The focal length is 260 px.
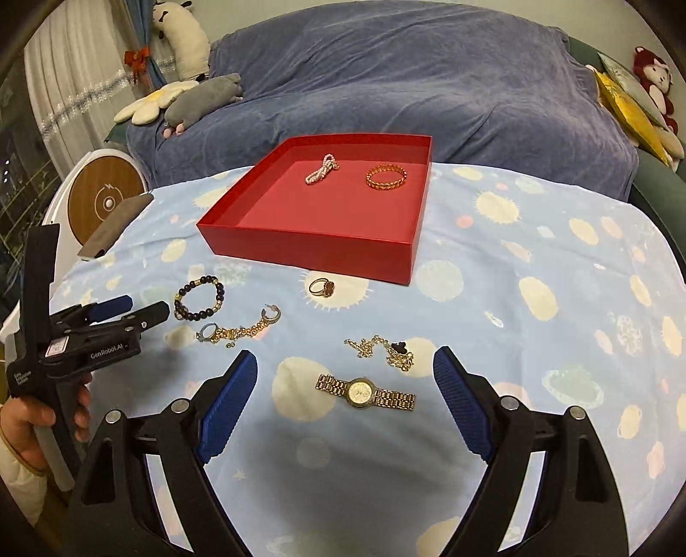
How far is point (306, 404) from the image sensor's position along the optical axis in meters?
0.175

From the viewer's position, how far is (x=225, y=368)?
0.659 feet

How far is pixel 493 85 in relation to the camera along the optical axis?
701 mm

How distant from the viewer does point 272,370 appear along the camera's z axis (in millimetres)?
197

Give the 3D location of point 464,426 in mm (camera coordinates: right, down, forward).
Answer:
(43, 53, 76)

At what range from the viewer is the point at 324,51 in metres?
0.855

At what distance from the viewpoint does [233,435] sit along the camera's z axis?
0.162 m

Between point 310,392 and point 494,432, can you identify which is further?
point 310,392

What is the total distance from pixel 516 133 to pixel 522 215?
0.566m

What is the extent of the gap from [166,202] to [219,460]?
1.599 ft

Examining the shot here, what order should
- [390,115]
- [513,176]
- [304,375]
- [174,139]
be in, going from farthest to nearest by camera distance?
1. [174,139]
2. [390,115]
3. [513,176]
4. [304,375]

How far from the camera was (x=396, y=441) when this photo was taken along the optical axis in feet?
0.491

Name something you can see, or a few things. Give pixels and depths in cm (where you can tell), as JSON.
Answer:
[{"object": "ring", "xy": [322, 287]}, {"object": "watch", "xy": [365, 392], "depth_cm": 17.3}, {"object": "blue blanket", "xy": [407, 77], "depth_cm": 81.1}, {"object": "gold bangle", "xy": [386, 177]}, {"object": "blue planet-print cloth", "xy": [536, 240], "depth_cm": 24.3}, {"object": "tangled necklace", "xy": [400, 359]}]

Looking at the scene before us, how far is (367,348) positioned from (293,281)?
101 mm

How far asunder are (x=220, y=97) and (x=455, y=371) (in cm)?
140.9

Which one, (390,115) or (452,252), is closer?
(452,252)

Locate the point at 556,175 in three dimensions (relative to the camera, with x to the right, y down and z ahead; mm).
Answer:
(691, -334, 599)

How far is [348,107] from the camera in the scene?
0.704 meters
